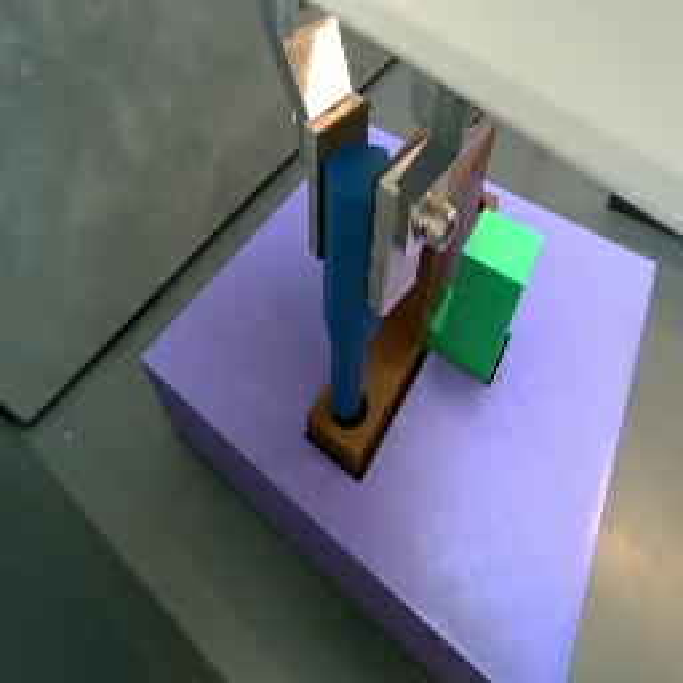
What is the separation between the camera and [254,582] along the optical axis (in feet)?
0.75

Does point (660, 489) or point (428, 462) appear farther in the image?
point (660, 489)

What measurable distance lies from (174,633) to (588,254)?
0.977ft

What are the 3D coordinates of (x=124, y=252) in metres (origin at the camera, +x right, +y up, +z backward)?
(-0.158, 0.052, -0.313)

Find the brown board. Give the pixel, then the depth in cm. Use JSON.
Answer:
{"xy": [396, 377], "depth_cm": 21.4}

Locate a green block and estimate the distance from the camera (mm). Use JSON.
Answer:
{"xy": [489, 292], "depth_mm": 194}

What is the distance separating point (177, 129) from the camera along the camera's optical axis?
34.3 cm

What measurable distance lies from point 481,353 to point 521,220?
11.5 cm

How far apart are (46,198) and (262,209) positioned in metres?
0.17

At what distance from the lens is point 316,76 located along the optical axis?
0.398 feet

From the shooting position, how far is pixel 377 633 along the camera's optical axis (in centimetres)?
21.5

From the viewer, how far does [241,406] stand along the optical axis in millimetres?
218

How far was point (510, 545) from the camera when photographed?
0.599ft

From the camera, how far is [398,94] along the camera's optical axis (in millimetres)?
483

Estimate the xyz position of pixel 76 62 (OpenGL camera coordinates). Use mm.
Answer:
(-186, 153, -299)

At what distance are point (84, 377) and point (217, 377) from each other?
134 mm

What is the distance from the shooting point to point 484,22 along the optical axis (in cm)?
6.7

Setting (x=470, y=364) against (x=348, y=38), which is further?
(x=348, y=38)
